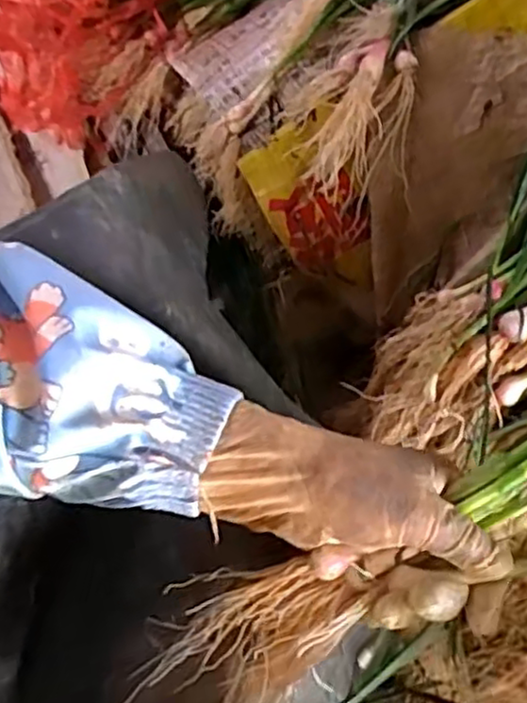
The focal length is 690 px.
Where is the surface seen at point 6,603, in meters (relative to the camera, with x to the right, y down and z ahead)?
(-0.129, 0.129, 0.377)

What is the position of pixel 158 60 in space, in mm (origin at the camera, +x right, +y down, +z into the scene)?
(-98, -287, 692)

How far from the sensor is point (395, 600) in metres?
0.306

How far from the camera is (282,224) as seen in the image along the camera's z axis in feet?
1.731

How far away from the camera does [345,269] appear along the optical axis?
0.523 meters

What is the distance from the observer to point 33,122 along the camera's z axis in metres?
0.735

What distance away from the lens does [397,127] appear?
50.3cm

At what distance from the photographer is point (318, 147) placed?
51.3 cm

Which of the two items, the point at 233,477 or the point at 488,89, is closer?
the point at 233,477

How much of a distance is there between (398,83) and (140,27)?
35.2 cm

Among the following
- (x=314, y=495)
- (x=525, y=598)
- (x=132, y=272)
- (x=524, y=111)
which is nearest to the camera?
(x=314, y=495)

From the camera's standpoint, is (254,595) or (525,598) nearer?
(254,595)

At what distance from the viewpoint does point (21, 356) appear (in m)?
0.322

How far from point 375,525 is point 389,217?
0.935 feet

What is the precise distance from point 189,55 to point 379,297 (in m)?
0.318

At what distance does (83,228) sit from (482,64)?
331 mm

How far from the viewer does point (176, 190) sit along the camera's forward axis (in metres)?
0.480

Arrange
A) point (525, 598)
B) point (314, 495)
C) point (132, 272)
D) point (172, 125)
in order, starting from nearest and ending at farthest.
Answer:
point (314, 495) < point (132, 272) < point (525, 598) < point (172, 125)

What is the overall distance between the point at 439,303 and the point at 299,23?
0.271 meters

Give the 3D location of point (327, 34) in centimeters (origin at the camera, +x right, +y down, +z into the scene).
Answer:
(5.4, -25.4, 54.4)

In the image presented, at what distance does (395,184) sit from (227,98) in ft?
0.566

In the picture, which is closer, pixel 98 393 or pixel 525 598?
pixel 98 393

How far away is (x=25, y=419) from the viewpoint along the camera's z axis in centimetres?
30.8
